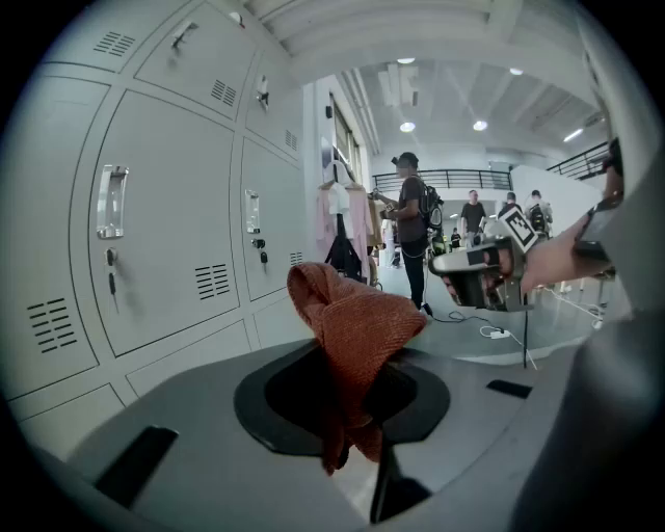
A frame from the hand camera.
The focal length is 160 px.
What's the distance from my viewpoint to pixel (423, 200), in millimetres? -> 1314 mm
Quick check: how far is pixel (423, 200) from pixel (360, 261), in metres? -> 0.852 m
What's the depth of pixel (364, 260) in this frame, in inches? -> 58.1 in
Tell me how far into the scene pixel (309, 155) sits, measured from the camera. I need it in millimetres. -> 1418 mm
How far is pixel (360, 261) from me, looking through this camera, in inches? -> 54.3 in
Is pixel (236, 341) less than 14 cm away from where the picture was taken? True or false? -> False
